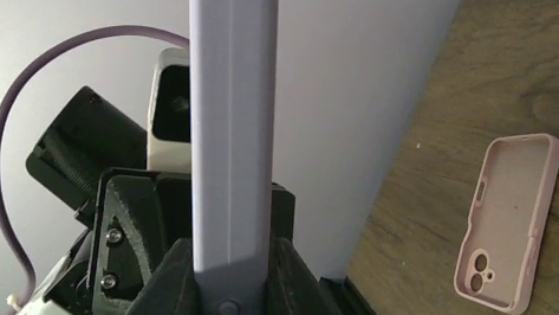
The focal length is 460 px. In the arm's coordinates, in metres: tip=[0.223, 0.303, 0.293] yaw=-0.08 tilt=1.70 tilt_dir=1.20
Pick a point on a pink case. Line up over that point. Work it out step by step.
Pink case: pixel (495, 267)
Going straight down, the gripper lands: below the picture
Error right in the picture ≈ -0.034 m
Error up in the picture ≈ 0.285 m
Picture right, in the arm's axes = (cos(yaw), sin(yaw)) = (cos(-0.08), sin(-0.08)) = (0.997, -0.080)
Picture up, in the arm's axes = (-sin(yaw), cos(yaw)) = (0.080, 0.997)
Move = error right × picture right + error up × picture up = -0.034 × (0.997, -0.080) + 0.285 × (0.080, 0.997) = (-0.011, 0.287) m
Target = tip + move = (0.223, 0.303) + (-0.011, 0.287) = (0.212, 0.590) m
Distance to move = √((-0.011)² + 0.287²) = 0.287 m
Lined up to begin with (within 0.02 m)? 0.287 ≥ 0.02, so no
